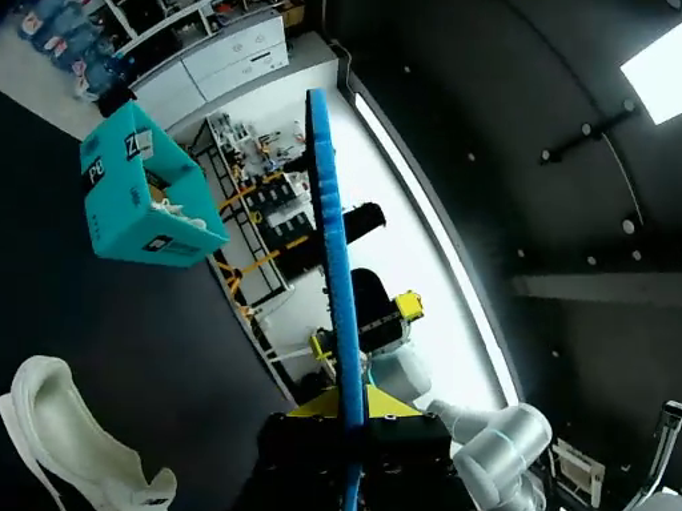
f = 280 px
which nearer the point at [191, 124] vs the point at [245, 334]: The point at [245, 334].
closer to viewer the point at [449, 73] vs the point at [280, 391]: The point at [280, 391].
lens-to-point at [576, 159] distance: 61.9 in.
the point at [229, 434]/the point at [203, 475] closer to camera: The point at [203, 475].
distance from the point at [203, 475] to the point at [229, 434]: 6.2 in.
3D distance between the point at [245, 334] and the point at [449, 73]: 124.4 in.
